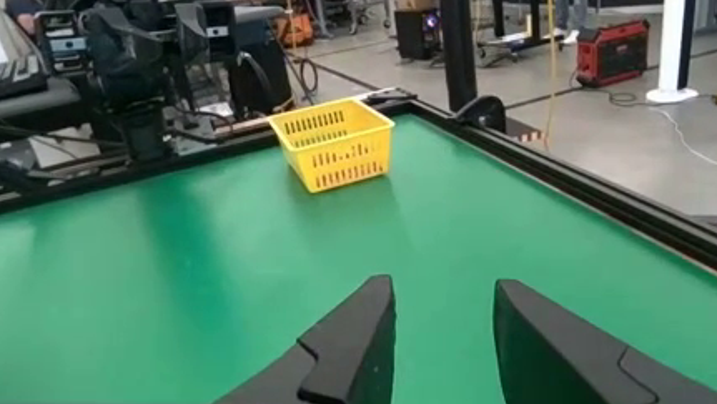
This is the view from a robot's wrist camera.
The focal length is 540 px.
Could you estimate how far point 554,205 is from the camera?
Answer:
Roughly 18.8 in.
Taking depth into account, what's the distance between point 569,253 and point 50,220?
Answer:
Roughly 21.7 in.
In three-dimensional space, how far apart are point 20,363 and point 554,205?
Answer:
Roughly 17.4 in.
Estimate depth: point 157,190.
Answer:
Roughly 25.8 in.
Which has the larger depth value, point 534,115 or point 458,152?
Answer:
Point 534,115.
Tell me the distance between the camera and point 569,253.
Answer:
Roughly 16.1 in.
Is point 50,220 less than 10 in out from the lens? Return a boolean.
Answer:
False
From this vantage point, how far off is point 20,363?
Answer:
Roughly 15.7 in.
